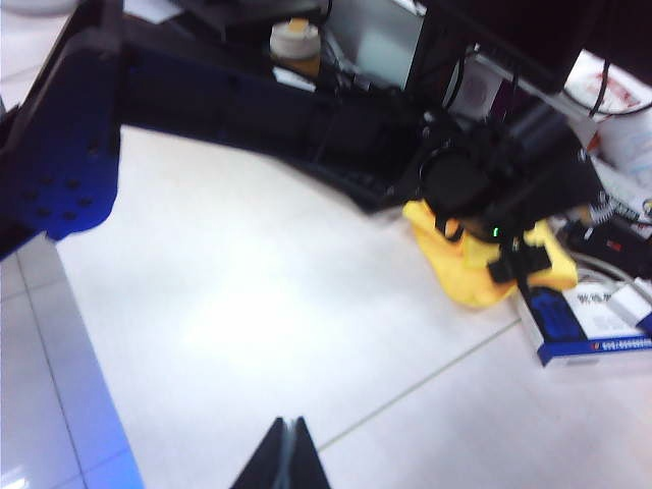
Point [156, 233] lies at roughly 598 mm from the camera.
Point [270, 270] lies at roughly 573 mm from the camera.
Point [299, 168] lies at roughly 717 mm from the camera.
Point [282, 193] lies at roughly 678 mm from the camera.
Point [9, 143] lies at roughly 245 mm from the camera.
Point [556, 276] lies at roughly 540 mm from the camera.
